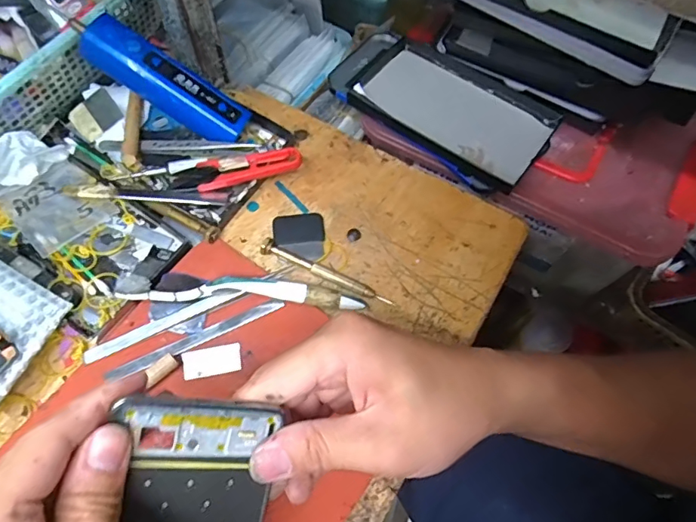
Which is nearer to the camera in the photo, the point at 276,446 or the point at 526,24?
the point at 276,446

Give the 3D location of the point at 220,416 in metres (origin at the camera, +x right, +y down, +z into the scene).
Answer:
(-0.057, 0.069, 0.224)

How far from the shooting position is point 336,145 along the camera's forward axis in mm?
424

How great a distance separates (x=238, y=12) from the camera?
567 millimetres

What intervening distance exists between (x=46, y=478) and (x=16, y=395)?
193 millimetres

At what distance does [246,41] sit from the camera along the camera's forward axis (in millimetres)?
566

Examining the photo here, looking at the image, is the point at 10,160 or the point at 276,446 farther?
the point at 10,160

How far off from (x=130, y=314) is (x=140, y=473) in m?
0.164

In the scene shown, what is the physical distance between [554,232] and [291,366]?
32.2cm

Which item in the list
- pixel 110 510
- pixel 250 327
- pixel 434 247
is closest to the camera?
pixel 110 510

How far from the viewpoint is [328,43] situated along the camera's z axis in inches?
23.15

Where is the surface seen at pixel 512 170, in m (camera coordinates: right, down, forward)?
(0.138, -0.076, 0.422)

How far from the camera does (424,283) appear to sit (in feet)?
1.231

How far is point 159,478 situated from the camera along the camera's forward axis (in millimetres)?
217

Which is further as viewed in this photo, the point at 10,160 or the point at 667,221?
the point at 667,221

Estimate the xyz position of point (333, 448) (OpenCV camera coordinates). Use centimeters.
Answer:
(-0.7, 8.4, 22.6)

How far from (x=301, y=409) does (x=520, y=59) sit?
1.141 feet

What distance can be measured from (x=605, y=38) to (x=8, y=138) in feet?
1.472

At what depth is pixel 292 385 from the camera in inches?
9.10

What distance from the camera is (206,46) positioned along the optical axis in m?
0.402

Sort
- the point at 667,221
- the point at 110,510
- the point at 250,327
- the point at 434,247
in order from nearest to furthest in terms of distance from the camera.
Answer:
the point at 110,510, the point at 250,327, the point at 434,247, the point at 667,221

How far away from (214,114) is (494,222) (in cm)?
23.4

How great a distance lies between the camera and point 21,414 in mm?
331
